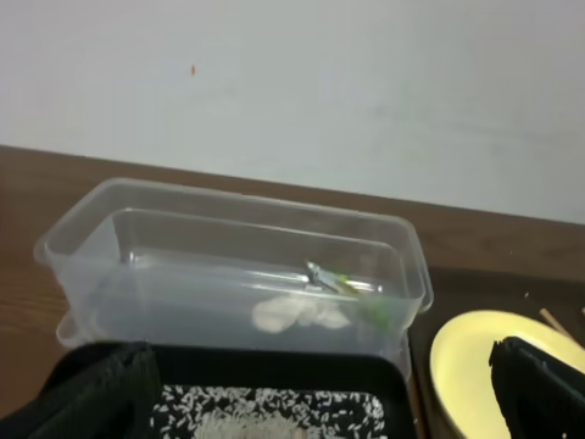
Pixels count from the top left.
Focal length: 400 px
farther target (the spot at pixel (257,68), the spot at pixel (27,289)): the spot at pixel (257,68)
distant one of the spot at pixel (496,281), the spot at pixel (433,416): the spot at pixel (496,281)
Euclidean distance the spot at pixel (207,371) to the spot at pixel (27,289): 0.219 metres
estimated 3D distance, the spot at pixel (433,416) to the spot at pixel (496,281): 0.220 metres
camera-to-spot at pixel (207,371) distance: 0.325 metres
